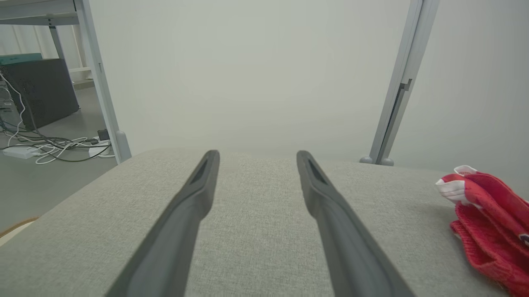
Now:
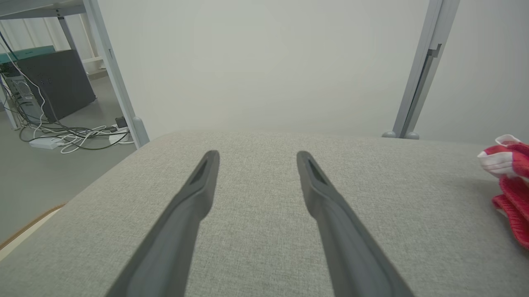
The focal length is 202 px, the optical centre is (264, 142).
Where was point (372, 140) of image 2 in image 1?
[347, 165]
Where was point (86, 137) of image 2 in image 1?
[65, 148]
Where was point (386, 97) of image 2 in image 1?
[363, 124]
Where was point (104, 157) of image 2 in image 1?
[81, 170]
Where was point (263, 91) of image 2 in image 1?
[249, 113]
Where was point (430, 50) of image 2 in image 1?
[401, 84]
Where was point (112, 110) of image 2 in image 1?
[94, 122]
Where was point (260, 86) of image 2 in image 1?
[246, 107]
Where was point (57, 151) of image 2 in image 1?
[31, 161]
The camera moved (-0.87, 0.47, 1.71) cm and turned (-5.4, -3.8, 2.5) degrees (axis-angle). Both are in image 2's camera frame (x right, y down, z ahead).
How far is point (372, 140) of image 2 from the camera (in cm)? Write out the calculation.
In image 1: (347, 165)
Lens distortion: small
Without the rotation = (347, 165) rotated by (5.4, 3.8, -2.5) degrees = (363, 142)
Parallax in x = 363 - 372 = -9 px, too small to triangulate
Estimated depth ≈ 37.5 cm
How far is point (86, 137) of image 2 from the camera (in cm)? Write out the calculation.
In image 1: (65, 148)
Lens distortion: too large to triangulate
Estimated depth ≈ 114.2 cm
